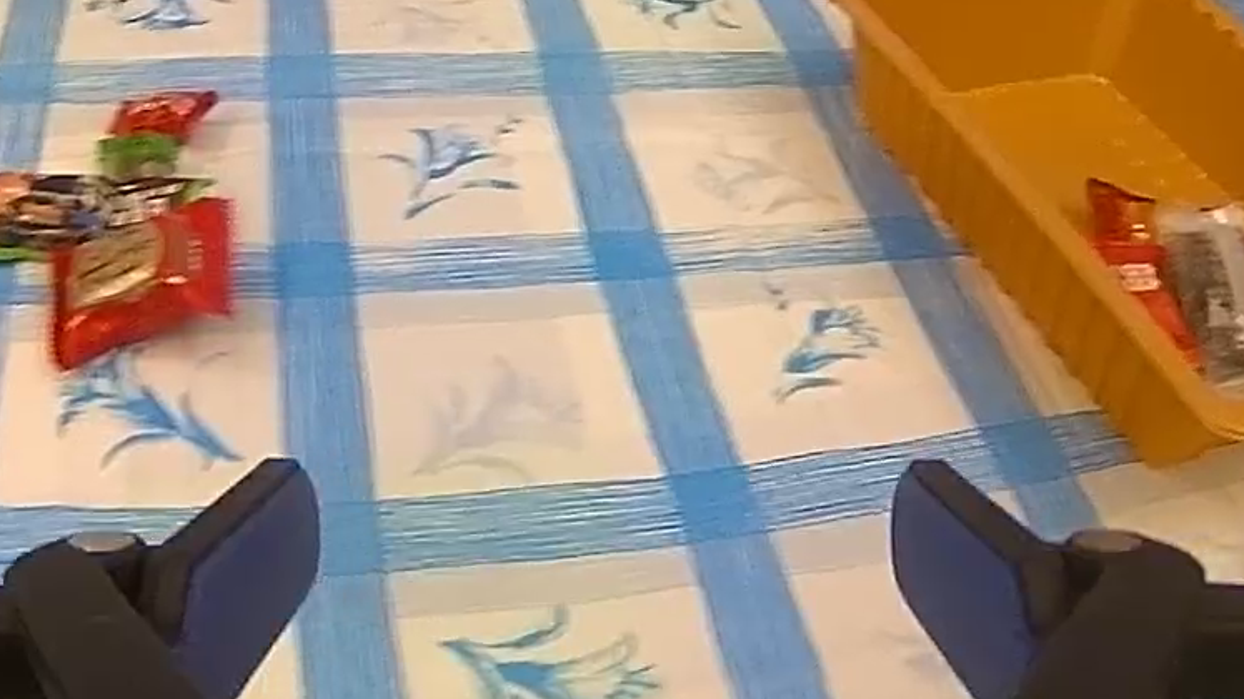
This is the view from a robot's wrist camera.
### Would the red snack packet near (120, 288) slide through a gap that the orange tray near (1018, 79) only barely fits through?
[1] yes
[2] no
1

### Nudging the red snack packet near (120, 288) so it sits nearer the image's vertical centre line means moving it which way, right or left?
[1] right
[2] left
1

